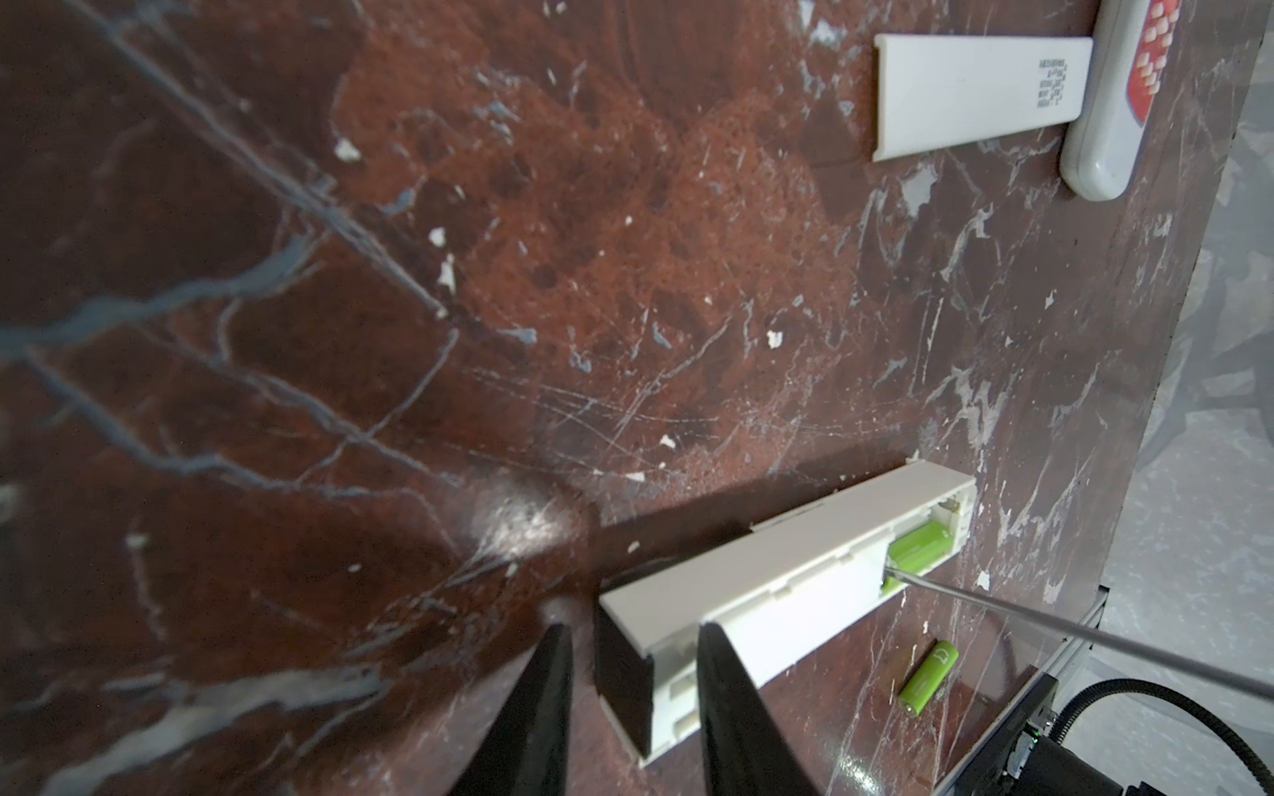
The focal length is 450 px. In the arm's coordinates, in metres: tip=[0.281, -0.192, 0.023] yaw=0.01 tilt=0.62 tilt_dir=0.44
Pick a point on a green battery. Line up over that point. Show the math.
Green battery: pixel (922, 686)
Where the gripper would land: (631, 654)
Gap right in the image ≈ 0.186 m
Gap up in the image ≈ -0.116 m
Image right, in the arm's axes = (cos(yaw), sin(yaw)) = (cos(0.01), sin(0.01)) = (1.000, 0.010)
Image up, in the arm's axes = (-sin(yaw), cos(yaw)) = (-0.010, 1.000)
Move = gap right * image right + gap up * image up = 0.186 * (1.000, 0.010) + (-0.116) * (-0.010, 1.000) = (0.187, -0.114) m
New position = tip + move = (0.281, -0.192) + (0.187, -0.114) = (0.468, -0.306) m
Distance to move = sqrt(0.187^2 + (-0.114)^2) = 0.219 m
Lined up before the move (within 0.02 m)? 0.219 >= 0.02, so no
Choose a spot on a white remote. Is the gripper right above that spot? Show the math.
White remote: pixel (1134, 31)
Where the gripper would land: (631, 654)
Gap right in the image ≈ 0.247 m
Gap up in the image ≈ 0.169 m
Image right, in the arm's axes = (cos(yaw), sin(yaw)) = (cos(0.01), sin(0.01)) = (1.000, 0.010)
Image up, in the arm's axes = (-sin(yaw), cos(yaw)) = (-0.010, 1.000)
Move = gap right * image right + gap up * image up = 0.247 * (1.000, 0.010) + 0.169 * (-0.010, 1.000) = (0.245, 0.171) m
New position = tip + move = (0.281, -0.192) + (0.245, 0.171) = (0.526, -0.021) m
Distance to move = sqrt(0.245^2 + 0.171^2) = 0.299 m
Lined up (within 0.02 m)? 0.299 >= 0.02, so no
